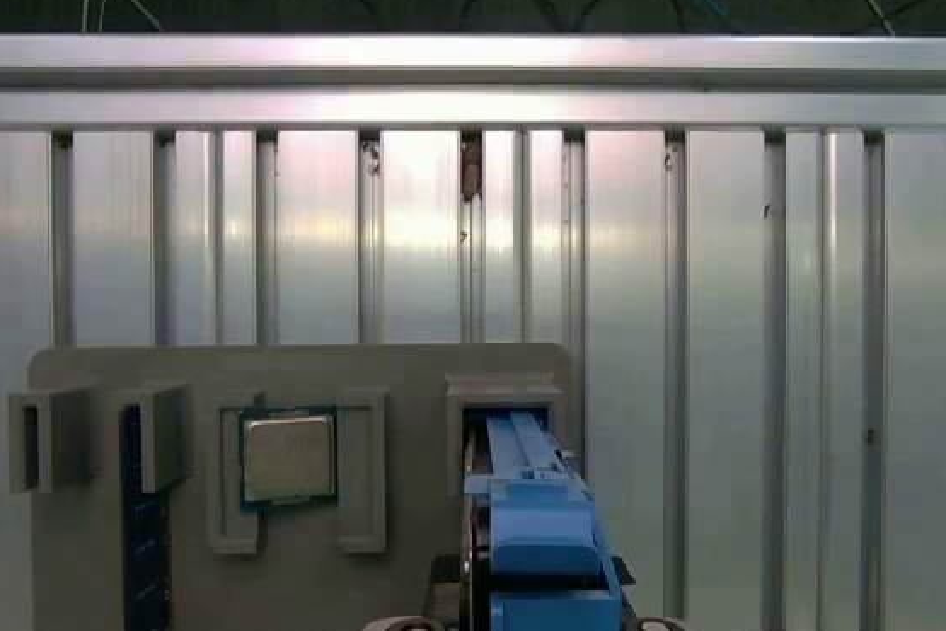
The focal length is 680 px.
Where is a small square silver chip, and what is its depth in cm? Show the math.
Pixel: (287, 444)
Endpoints: (242, 457), (333, 457)
Size in pixels = 333 - 242 = 91 px
True size ≈ 3.2 cm
Depth = focal length · true size / size in pixels = 680 · 3.2 / 91 = 23.9 cm
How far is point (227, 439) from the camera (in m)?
0.247
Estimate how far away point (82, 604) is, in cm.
25.6
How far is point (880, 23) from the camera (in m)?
1.122
